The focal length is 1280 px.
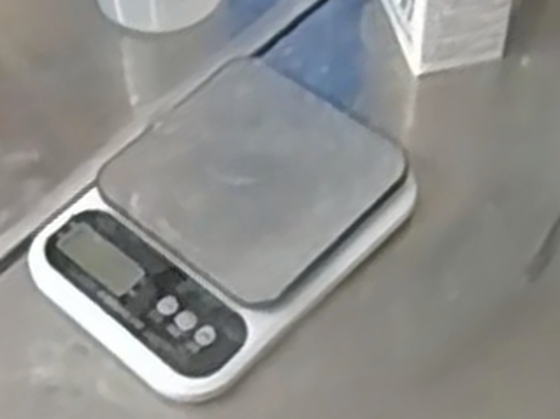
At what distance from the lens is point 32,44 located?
843 millimetres

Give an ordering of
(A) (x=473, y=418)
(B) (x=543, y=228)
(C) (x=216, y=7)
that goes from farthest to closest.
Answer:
1. (C) (x=216, y=7)
2. (B) (x=543, y=228)
3. (A) (x=473, y=418)

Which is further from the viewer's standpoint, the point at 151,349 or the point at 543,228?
the point at 543,228

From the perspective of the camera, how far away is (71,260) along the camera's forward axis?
730 mm

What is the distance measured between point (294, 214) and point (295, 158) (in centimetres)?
4.1

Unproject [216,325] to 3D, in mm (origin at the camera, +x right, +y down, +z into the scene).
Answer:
(-34, 63, 696)

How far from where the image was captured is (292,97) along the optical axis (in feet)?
2.523

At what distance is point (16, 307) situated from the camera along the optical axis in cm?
72.2

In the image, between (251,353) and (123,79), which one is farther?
(123,79)

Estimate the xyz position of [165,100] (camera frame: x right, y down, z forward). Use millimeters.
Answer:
(-71, -68, 792)

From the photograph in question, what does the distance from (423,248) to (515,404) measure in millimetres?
111

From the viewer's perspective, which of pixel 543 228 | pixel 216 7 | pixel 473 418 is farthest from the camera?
pixel 216 7

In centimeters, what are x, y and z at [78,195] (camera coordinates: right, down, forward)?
(-11.9, -0.8, 75.0)

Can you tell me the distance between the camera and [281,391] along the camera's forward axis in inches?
27.48

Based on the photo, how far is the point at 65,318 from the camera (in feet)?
2.352

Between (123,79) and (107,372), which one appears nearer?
(107,372)

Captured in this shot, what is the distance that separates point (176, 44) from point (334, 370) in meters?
0.258

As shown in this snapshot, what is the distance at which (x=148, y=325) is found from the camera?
2.307 feet

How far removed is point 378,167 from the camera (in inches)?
28.95

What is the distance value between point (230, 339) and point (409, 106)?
21.8 centimetres

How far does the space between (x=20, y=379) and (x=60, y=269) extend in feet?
0.226

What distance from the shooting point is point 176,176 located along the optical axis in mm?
739

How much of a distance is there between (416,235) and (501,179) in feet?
0.226
